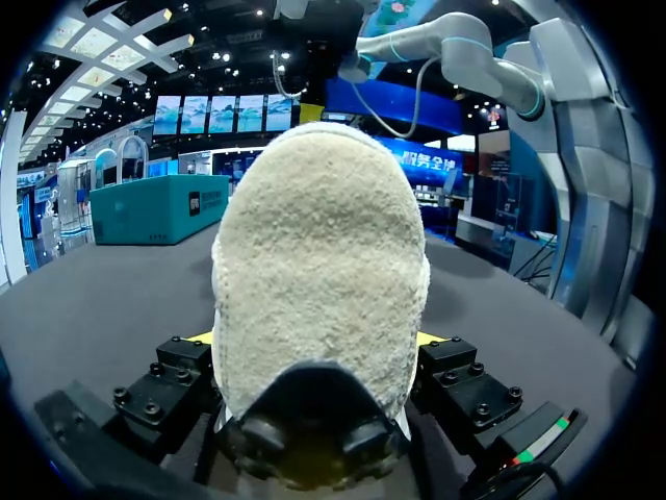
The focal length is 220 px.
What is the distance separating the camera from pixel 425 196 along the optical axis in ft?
8.477

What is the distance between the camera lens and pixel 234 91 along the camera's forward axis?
4003 millimetres

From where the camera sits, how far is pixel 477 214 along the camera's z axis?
366.9cm

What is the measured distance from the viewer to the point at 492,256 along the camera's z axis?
1.981 meters

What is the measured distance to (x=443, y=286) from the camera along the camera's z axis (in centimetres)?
24.7

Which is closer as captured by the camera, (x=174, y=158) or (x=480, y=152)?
(x=480, y=152)

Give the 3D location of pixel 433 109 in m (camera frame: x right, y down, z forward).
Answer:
(1.390, -1.813, 2.195)

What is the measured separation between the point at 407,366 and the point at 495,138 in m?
4.692

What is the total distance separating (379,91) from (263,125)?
351.3 cm

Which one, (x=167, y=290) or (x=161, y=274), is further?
(x=161, y=274)

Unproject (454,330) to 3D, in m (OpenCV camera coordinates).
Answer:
(0.112, 0.072, 0.161)

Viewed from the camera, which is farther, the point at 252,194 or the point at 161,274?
the point at 161,274

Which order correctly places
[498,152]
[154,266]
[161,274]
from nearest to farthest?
1. [161,274]
2. [154,266]
3. [498,152]

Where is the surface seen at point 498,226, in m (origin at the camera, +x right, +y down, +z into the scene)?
(1.916, -0.254, 1.888)

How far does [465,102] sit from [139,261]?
4.740 metres

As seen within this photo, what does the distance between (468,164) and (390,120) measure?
2.748 metres

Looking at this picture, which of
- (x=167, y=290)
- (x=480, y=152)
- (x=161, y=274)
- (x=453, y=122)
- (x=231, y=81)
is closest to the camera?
(x=167, y=290)

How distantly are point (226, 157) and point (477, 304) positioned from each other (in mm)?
5428

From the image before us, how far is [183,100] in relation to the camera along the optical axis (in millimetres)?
3687

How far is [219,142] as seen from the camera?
4.361m

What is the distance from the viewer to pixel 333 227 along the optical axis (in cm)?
5.8

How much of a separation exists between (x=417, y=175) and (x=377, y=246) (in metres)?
2.711

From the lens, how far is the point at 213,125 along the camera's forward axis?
419.6cm
